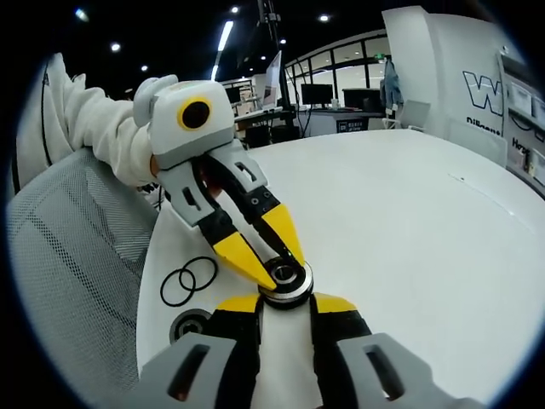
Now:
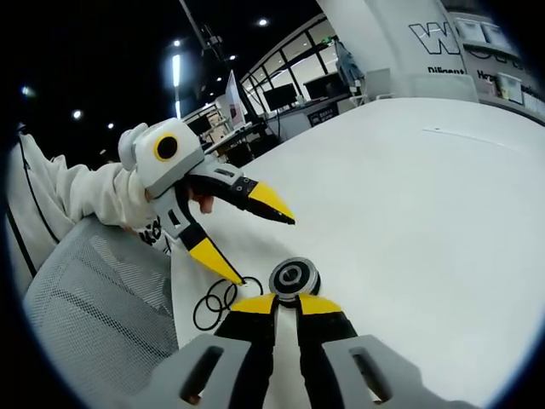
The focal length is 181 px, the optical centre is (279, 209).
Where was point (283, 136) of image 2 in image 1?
[307, 132]
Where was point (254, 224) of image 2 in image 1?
hidden
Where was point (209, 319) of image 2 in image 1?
[178, 296]
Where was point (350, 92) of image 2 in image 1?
[385, 113]
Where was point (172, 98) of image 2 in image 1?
[212, 60]
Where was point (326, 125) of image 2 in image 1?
[352, 136]
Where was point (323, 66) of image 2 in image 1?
[366, 80]
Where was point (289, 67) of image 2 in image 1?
[334, 69]
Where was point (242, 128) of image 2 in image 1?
[271, 109]
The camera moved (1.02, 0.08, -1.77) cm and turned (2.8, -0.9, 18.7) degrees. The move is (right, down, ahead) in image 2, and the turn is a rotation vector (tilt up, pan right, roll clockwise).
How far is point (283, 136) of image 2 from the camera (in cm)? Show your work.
Same point in image 1: (307, 132)
Lens distortion: too large to triangulate
Depth by eye ~ 227.1 cm
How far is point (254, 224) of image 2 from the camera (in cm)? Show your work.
Same point in image 1: hidden, so can't triangulate
Depth by eye ~ 26.6 cm
